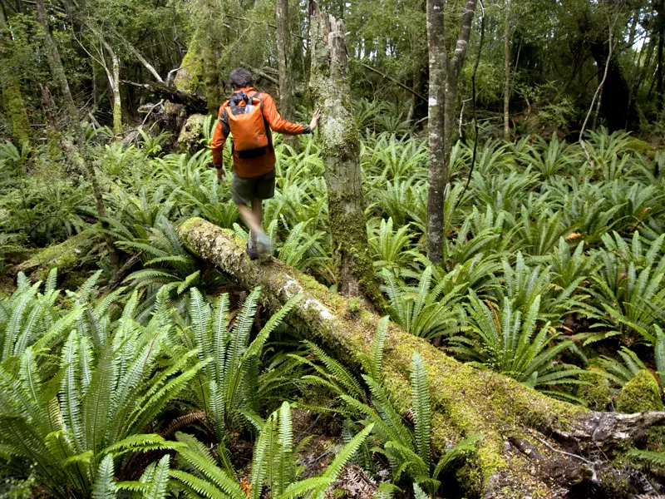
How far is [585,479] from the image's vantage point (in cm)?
200

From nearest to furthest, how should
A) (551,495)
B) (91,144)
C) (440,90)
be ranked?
1. (551,495)
2. (440,90)
3. (91,144)

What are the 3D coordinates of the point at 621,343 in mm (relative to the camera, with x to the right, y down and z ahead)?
(2983, 974, 4184)

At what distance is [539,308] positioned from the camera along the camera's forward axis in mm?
4277

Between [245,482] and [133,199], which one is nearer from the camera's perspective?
[245,482]

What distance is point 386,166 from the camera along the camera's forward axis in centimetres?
834

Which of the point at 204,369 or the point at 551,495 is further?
the point at 204,369

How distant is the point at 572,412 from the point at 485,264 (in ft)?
8.12

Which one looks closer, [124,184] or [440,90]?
[440,90]

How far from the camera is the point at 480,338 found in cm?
378

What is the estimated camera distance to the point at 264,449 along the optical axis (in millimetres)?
2168

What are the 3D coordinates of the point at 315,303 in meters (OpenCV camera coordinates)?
(-0.14, 0.44, 3.34)

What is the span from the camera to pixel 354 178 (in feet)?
12.2

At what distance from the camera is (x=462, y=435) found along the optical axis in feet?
7.64

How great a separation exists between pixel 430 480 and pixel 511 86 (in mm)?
12738

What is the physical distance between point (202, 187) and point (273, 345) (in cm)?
340

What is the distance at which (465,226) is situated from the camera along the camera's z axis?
5.65 metres

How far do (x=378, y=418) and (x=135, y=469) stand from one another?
4.77 ft

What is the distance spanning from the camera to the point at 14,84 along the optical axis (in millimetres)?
9438

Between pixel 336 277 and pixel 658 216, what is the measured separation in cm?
560

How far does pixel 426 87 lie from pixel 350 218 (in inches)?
414

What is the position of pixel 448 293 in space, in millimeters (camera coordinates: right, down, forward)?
(1256, 473, 4387)

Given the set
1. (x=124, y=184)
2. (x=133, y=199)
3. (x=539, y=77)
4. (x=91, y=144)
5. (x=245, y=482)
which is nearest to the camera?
(x=245, y=482)
